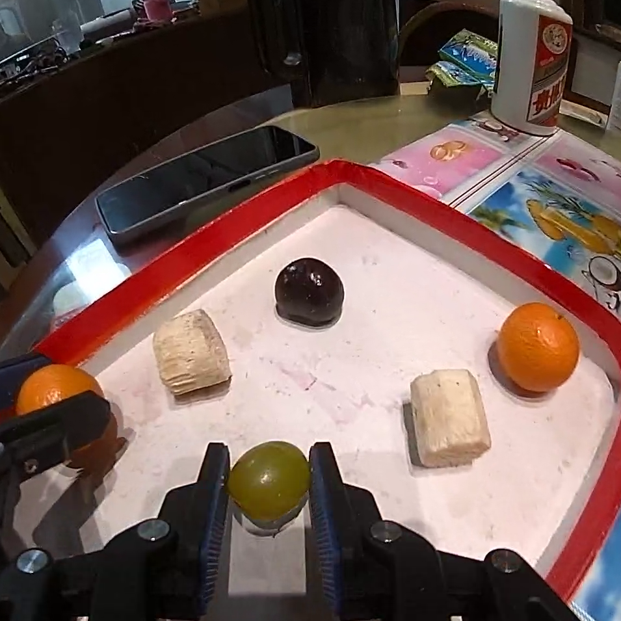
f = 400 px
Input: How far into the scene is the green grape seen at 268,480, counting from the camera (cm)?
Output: 11.1 centimeters
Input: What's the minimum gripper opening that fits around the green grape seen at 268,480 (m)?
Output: 0.025 meters
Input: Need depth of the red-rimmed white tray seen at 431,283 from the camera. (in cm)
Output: 18.3 centimeters
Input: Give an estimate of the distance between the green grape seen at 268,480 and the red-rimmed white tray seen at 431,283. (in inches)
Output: 5.1 inches
